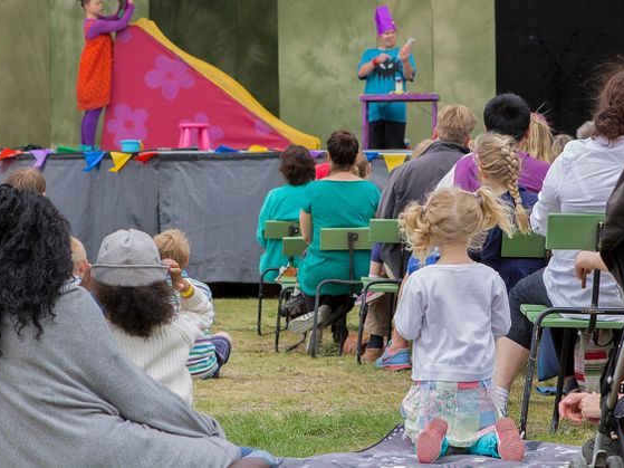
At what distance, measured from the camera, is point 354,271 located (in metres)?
14.1

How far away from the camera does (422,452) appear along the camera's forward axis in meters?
7.94

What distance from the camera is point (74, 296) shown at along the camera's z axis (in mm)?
5595

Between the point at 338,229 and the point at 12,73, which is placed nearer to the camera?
the point at 338,229

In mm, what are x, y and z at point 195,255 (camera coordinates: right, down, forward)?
(-1039, 190, 19932)

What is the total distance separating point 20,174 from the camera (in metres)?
10.7

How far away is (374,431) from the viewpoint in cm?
946

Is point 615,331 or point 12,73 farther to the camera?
point 12,73

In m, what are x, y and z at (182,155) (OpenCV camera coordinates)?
(-1.14, -0.69, 19.54)

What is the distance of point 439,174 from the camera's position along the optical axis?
494 inches

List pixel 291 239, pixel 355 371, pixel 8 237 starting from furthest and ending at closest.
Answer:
pixel 291 239, pixel 355 371, pixel 8 237

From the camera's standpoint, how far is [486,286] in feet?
27.3

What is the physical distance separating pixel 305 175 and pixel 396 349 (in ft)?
10.0

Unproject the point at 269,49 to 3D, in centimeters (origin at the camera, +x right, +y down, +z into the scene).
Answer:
(-61, -264, 3200)

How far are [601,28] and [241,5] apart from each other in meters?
7.04

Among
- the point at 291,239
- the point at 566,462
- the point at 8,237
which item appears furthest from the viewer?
the point at 291,239

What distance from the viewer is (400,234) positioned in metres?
12.1

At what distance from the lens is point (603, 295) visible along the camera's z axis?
9390mm

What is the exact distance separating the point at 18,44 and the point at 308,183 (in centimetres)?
1102

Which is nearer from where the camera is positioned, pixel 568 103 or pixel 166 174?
pixel 166 174

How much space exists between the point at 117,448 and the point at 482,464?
8.14ft

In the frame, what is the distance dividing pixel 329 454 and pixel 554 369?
2.38 m

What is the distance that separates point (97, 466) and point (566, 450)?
10.0ft
